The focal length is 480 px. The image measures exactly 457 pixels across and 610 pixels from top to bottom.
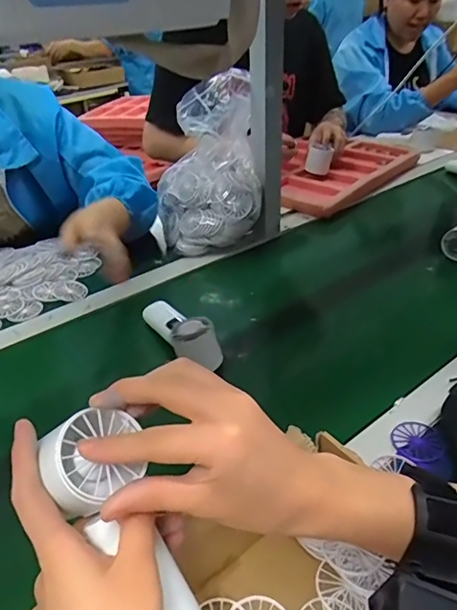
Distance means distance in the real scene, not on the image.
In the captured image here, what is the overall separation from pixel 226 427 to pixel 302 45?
115.0 cm

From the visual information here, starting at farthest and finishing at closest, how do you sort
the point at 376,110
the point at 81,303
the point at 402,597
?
the point at 376,110
the point at 81,303
the point at 402,597

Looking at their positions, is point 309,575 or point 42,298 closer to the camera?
point 309,575

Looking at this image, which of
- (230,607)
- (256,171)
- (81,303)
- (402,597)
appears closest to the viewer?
(402,597)

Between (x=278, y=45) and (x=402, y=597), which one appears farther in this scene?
(x=278, y=45)

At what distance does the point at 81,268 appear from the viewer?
824mm

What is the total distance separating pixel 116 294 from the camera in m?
0.770

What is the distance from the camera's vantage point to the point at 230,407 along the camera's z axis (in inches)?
10.38

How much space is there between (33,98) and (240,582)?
0.826 metres

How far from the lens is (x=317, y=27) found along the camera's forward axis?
115.4 centimetres

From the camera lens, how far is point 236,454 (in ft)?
0.803

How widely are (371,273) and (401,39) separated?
0.887 meters

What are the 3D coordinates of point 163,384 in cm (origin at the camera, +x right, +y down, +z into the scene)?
(-3.6, 4.4, 26.7)

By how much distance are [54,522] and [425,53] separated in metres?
1.677

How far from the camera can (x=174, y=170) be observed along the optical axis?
2.915ft

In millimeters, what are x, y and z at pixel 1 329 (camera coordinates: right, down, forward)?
(-327, 36, 687)

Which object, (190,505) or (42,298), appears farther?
(42,298)

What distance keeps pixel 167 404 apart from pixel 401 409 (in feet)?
1.138

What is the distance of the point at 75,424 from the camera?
0.267 metres

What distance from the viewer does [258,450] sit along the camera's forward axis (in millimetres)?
254

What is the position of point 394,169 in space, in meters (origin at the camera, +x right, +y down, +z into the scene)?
(0.402, -0.327, 1.157)

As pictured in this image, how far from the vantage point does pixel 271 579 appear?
14.87 inches

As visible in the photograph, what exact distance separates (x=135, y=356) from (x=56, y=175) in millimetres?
365
